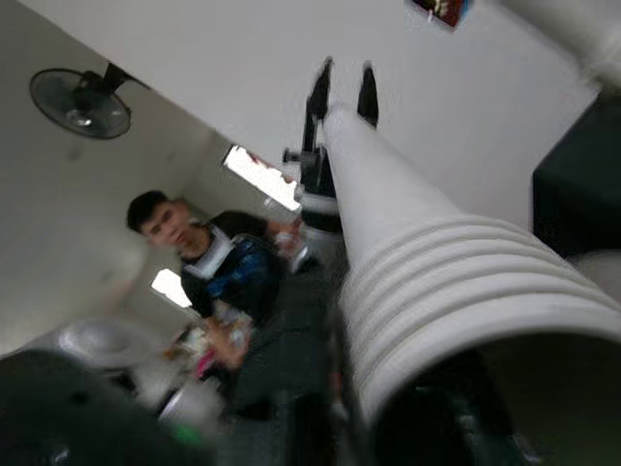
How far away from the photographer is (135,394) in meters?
0.29

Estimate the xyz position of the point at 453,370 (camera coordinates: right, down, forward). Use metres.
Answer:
(0.024, 0.024, 0.066)

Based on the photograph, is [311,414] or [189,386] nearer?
[311,414]

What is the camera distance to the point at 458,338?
6.2cm

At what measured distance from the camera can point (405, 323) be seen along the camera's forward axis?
0.228 feet

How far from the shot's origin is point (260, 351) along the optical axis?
0.245 ft

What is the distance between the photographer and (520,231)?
3.47 inches

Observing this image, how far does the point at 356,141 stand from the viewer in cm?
19.7

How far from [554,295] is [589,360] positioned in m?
0.03

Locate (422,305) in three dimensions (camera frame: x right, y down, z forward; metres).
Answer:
(0.020, 0.014, 0.071)

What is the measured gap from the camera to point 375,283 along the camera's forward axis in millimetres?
82

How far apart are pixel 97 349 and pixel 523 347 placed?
1.009 ft

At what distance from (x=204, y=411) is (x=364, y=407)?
0.26 metres

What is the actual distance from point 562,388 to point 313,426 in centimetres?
5.8

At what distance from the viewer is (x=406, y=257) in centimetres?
8.3

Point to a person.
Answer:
(218, 262)

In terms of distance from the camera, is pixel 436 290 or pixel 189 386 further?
pixel 189 386
